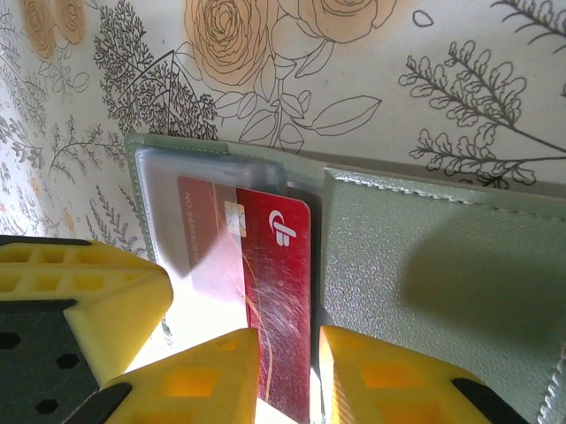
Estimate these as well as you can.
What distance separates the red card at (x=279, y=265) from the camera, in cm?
about 10.4 centimetres
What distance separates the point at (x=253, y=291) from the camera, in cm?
about 11.6 centimetres
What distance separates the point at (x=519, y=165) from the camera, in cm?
about 6.8 centimetres
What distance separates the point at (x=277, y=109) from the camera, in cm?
about 10.2 centimetres
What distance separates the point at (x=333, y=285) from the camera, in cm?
about 9.8 centimetres
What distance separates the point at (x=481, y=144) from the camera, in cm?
about 7.2 centimetres
